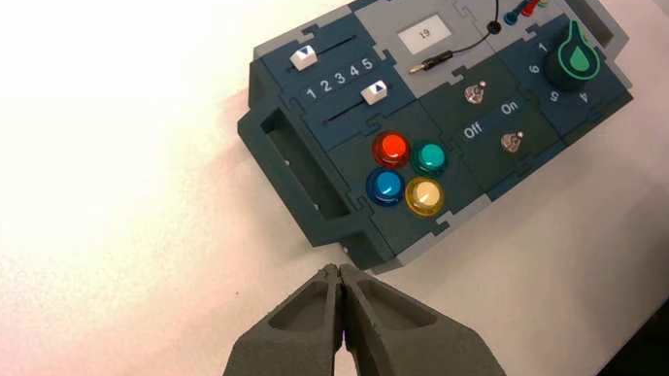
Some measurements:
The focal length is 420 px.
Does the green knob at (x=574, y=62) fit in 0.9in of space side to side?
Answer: no
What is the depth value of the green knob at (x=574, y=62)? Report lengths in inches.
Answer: approximately 14.9in
